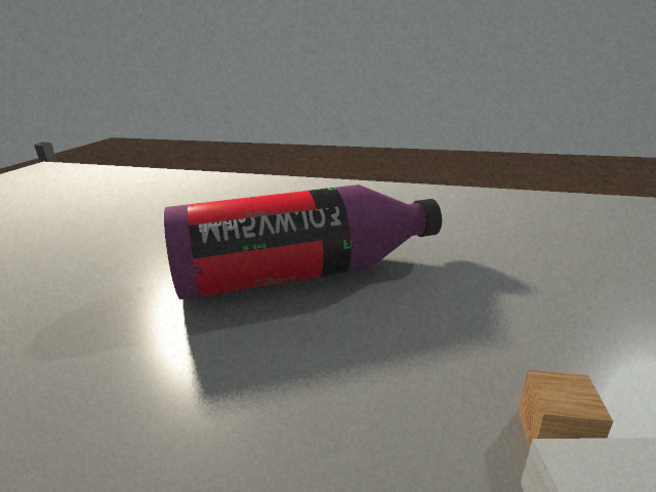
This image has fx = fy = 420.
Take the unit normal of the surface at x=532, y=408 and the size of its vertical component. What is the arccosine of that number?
90 degrees
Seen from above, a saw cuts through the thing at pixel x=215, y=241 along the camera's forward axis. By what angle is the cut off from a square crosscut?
16 degrees
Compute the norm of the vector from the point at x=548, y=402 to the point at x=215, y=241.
203 millimetres
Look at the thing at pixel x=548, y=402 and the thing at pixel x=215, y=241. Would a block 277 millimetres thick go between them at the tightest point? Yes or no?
no
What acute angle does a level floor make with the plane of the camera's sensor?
64 degrees
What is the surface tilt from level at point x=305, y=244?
77 degrees
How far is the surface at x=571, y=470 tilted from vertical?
90 degrees
